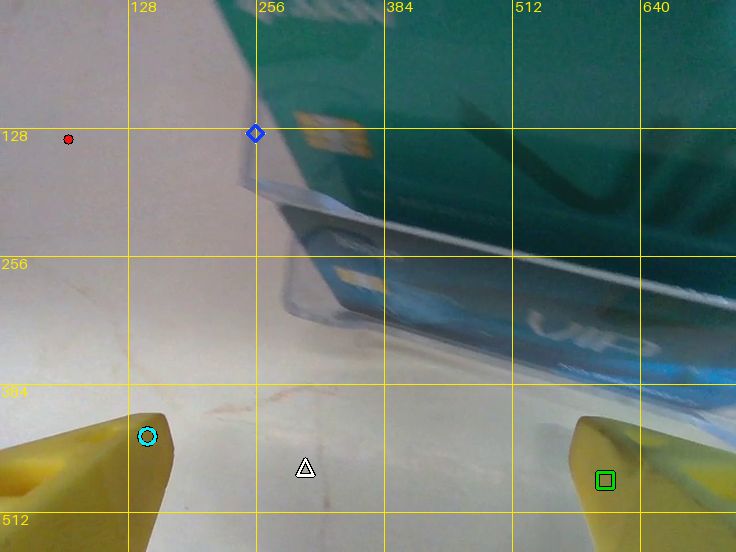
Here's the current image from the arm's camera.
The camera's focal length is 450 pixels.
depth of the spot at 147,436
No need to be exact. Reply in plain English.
From the viewpoint of this photo, the spot at 147,436 is 3 inches away.
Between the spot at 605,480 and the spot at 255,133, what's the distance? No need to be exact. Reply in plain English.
Taking depth into account, the spot at 605,480 and the spot at 255,133 are 5 inches apart.
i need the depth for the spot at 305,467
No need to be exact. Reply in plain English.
The camera sees the spot at 305,467 at a depth of 5 inches.
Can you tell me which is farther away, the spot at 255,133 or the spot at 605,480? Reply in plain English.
Of the two, the spot at 255,133 and the spot at 605,480, the farther is the spot at 255,133.
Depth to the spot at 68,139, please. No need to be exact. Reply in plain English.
Along the camera's viewing axis, the spot at 68,139 is 6 inches out.
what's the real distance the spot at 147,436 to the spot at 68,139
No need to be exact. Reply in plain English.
The distance of the spot at 147,436 from the spot at 68,139 is about 4 inches.
